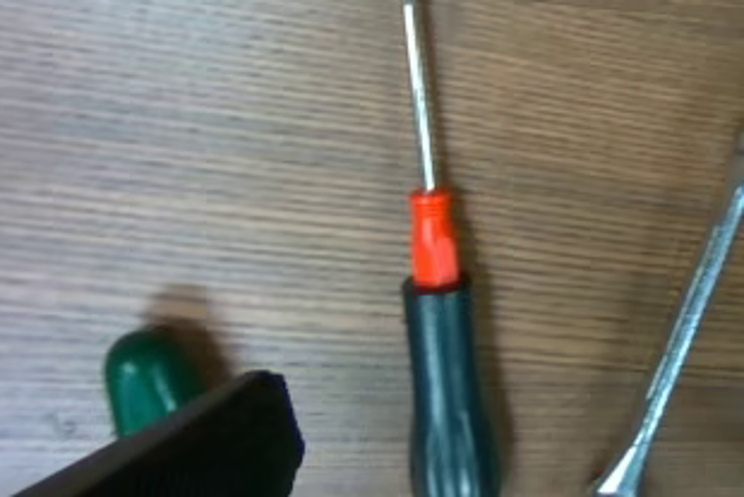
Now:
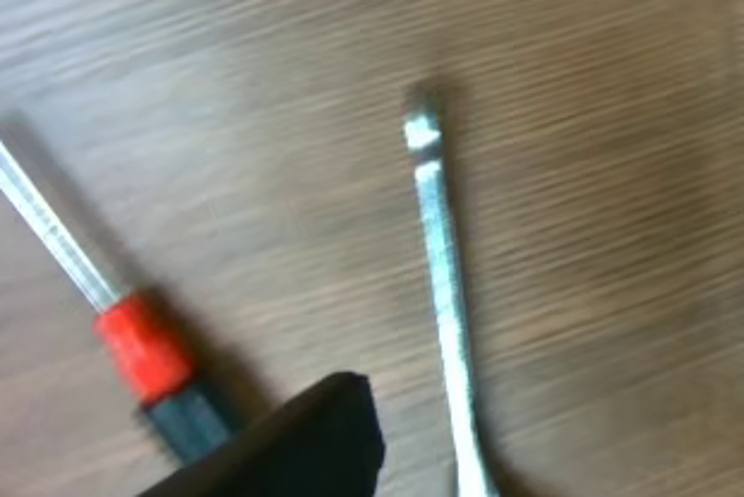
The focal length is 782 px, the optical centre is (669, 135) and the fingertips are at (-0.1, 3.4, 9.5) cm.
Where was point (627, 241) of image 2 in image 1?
out of view
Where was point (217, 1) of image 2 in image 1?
out of view
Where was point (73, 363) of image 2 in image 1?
[353, 222]
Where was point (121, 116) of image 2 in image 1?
[508, 33]
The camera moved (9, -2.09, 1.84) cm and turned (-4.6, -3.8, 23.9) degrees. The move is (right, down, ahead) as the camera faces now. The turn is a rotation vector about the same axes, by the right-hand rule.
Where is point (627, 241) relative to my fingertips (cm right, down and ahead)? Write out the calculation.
Same point in image 1: out of view, so can't triangulate
Depth ≈ 21.5 cm
Right of the camera = (x − centre x) × depth / focal length = (627 − 669) × 21.5 / 782 = -1.2 cm
Down from the camera = (y − centre y) × depth / focal length = (241 − 135) × 21.5 / 782 = 2.9 cm
From the fingertips = (right, down, depth) − fingertips = (-1.2, 2.9, 21.5) − (-0.1, 3.4, 9.5) = (-1.1, -0.5, 12.0) cm
Between the fingers? no
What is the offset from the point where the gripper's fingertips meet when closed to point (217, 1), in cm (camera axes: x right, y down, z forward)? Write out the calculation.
Same point in image 1: out of view, so can't triangulate
Depth ≈ 18.1 cm
Right of the camera = (x − centre x) × depth / focal length = (217 − 669) × 18.1 / 782 = -10.5 cm
Down from the camera = (y − centre y) × depth / focal length = (1 − 135) × 18.1 / 782 = -3.1 cm
From the fingertips = (right, down, depth) − fingertips = (-10.5, -3.1, 18.1) − (-0.1, 3.4, 9.5) = (-10.4, -6.5, 8.6) cm
Between the fingers? no
